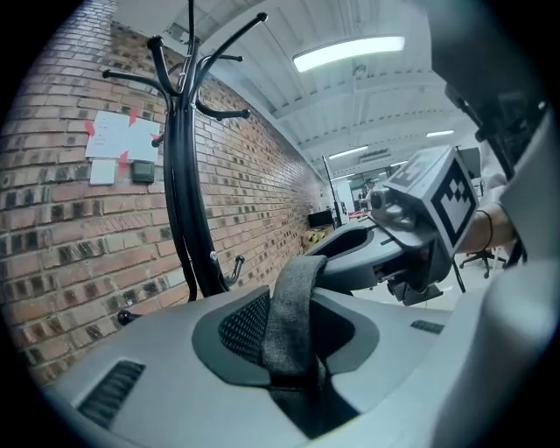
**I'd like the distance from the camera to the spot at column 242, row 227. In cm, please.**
80.0 cm

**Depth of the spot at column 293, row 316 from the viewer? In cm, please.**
8.7 cm

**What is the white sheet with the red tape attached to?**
The white sheet is taped to the brick wall.

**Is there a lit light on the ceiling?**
Yes, there is.

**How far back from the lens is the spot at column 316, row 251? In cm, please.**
15.1 cm

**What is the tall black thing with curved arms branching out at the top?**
It is a coat rack.

